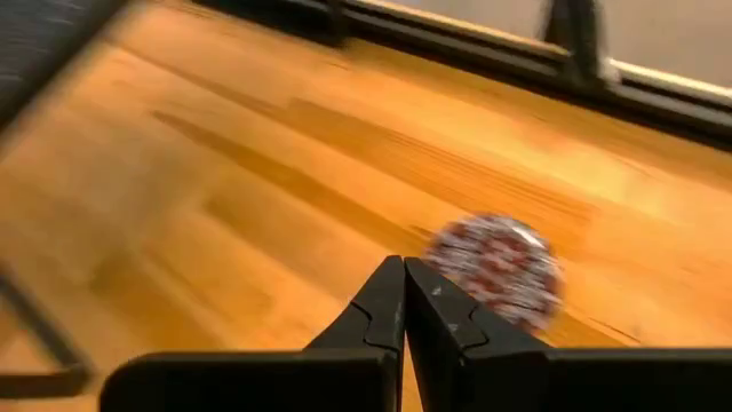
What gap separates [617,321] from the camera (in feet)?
0.598

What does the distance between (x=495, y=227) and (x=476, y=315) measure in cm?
12.7

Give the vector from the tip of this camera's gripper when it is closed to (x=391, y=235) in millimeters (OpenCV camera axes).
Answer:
(1, -1, 118)

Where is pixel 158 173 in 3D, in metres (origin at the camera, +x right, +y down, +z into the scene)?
(-0.168, -0.025, 0.290)

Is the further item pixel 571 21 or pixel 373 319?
pixel 571 21

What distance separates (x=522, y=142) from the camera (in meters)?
0.234

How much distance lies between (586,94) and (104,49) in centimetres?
44.6

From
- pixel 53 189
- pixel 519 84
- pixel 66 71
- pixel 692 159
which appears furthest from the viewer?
pixel 66 71

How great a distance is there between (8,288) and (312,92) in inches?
10.72

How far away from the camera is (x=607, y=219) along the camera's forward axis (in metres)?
0.203

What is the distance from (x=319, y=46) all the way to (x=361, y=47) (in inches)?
1.52

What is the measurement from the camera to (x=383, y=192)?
0.240m

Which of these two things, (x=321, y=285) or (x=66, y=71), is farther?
(x=66, y=71)

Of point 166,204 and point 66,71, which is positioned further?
point 66,71

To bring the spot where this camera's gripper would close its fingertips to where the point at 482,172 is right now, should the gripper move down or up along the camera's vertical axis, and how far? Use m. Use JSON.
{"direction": "up", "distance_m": 0.039}

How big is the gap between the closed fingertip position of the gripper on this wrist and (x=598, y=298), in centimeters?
13.4

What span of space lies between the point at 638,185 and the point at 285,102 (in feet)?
0.804

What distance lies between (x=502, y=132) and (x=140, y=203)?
26.8cm

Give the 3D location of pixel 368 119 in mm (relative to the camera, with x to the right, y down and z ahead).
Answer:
(-3, -62, 268)

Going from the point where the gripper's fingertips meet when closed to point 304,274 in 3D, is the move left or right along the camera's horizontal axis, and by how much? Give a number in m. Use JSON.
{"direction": "left", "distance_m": 0.053}

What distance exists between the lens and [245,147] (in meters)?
0.283

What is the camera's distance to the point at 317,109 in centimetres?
28.3

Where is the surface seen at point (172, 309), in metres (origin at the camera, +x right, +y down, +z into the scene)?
(-0.130, 0.067, 0.238)

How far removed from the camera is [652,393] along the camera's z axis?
3.7 centimetres

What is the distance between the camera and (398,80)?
0.913ft

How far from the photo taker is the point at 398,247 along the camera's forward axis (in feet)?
0.731

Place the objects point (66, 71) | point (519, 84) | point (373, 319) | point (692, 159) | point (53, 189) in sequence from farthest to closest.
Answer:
point (66, 71) → point (53, 189) → point (519, 84) → point (692, 159) → point (373, 319)
